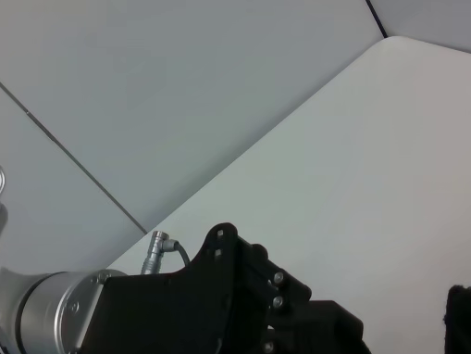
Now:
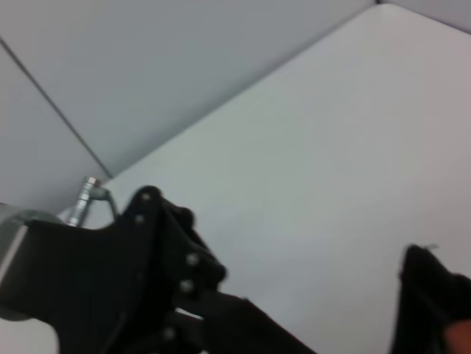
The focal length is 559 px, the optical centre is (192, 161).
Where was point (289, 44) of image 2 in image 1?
[302, 87]
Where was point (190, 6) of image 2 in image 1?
[201, 65]
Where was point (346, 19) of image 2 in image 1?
[355, 56]
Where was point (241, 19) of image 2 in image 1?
[253, 70]
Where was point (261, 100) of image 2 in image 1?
[281, 143]
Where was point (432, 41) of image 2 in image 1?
[440, 65]
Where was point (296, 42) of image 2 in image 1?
[309, 84]
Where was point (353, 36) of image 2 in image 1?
[363, 71]
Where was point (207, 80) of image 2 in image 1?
[228, 130]
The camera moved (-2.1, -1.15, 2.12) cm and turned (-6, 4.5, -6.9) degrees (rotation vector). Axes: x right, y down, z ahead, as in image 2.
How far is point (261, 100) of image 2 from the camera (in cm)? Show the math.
Same point in image 1: (281, 143)
Lens distortion: small
With the camera's turn undone = (281, 143) rotated by (6, -4.5, 6.9) degrees = (242, 93)
Shift in x = 242 - 261 = -19 px
Pixels from centre = 242 - 192 = 50 px
Depth = (focal length · move right - pixels from centre · move ahead) / shift = (559 · (-2.1) - 50 · 2.12) / (-19) = (-1173.9 - 106) / (-19) = -1279.9 / (-19) = 67.4 cm
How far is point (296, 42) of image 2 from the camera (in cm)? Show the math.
Same point in image 1: (309, 84)
Lens distortion: small
With the camera's turn undone = (309, 84) rotated by (6, -4.5, 6.9) degrees = (278, 37)
Shift in x = 278 - 296 = -18 px
Pixels from centre = 278 - 192 = 86 px
Depth = (focal length · move right - pixels from centre · move ahead) / shift = (559 · (-2.1) - 86 · 2.12) / (-18) = (-1173.9 - 182.32) / (-18) = -1356.22 / (-18) = 75.3 cm
